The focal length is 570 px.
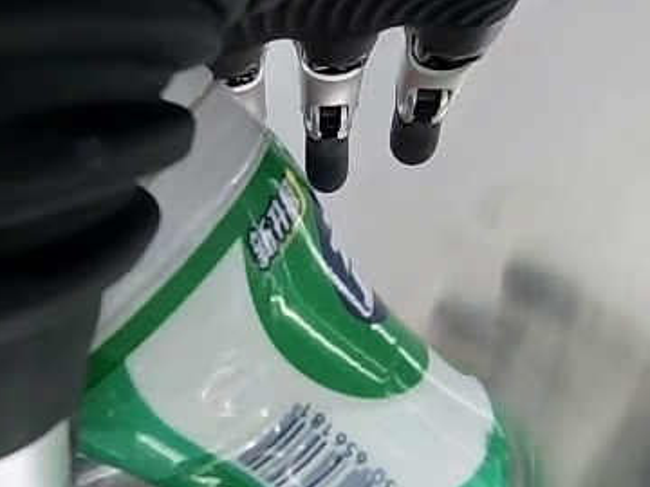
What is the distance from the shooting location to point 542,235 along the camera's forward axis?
0.653ft

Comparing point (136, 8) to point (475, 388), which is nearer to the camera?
point (136, 8)

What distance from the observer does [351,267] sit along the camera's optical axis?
10.8 cm

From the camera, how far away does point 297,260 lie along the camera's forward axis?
9.7 centimetres

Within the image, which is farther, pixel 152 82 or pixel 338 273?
pixel 338 273

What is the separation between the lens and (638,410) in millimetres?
226

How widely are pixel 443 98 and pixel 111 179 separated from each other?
10.2 cm

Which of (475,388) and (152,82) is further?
(475,388)

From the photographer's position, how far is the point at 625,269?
0.593 feet

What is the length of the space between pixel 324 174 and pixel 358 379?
0.251 ft

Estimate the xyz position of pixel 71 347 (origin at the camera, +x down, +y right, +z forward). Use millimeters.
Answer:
(12, -30, 66)

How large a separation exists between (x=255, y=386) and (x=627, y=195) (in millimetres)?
148

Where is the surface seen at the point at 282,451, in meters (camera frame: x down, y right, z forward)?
(0.034, -0.007, 0.095)

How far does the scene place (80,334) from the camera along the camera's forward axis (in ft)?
0.218

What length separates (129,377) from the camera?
8.7cm

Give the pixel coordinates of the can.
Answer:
(304, 421)

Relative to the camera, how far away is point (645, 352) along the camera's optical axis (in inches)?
5.66
